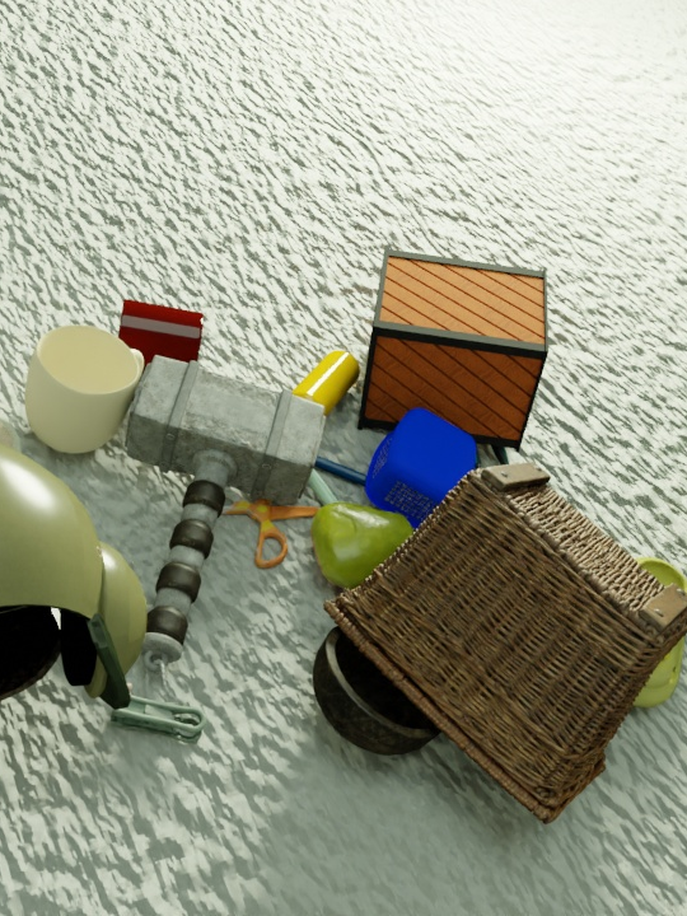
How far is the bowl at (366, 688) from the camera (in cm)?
96.8
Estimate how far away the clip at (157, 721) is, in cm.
93.4
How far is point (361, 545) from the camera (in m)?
1.069
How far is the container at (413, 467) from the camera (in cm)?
116.8
